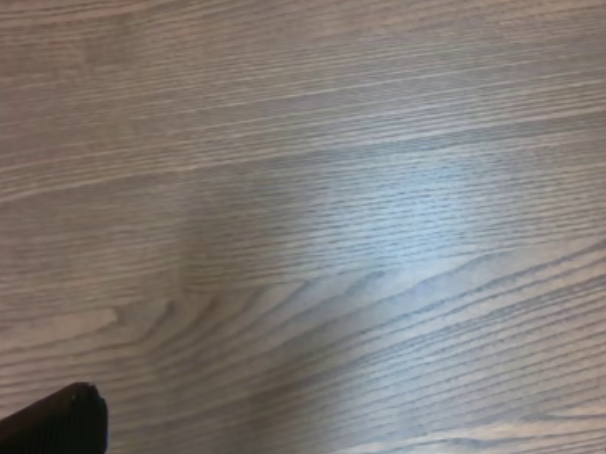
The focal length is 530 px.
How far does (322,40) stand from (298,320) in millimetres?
207

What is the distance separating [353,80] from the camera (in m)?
0.392

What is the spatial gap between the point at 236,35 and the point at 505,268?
262mm

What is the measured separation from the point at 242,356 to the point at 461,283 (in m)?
0.164

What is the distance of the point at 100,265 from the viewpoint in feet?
1.269

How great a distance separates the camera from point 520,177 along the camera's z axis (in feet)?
1.249

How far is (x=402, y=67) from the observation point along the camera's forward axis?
39.1 cm

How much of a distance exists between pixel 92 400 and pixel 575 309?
0.364 m

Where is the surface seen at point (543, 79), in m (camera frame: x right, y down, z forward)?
(0.183, -0.113, 0.386)

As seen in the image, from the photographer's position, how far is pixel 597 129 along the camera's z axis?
38.1cm

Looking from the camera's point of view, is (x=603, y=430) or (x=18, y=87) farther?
(x=18, y=87)

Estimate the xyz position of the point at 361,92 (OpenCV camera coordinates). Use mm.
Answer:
(45, -100, 391)

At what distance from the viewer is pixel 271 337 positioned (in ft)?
1.240

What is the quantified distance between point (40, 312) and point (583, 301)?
0.387 m

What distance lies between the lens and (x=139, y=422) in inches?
14.82

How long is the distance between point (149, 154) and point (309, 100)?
12.1cm

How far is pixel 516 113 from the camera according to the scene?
38.5 cm

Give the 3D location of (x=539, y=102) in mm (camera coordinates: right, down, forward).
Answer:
(180, -95, 385)

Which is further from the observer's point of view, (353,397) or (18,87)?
(18,87)

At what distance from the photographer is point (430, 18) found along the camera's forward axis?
39.3 centimetres
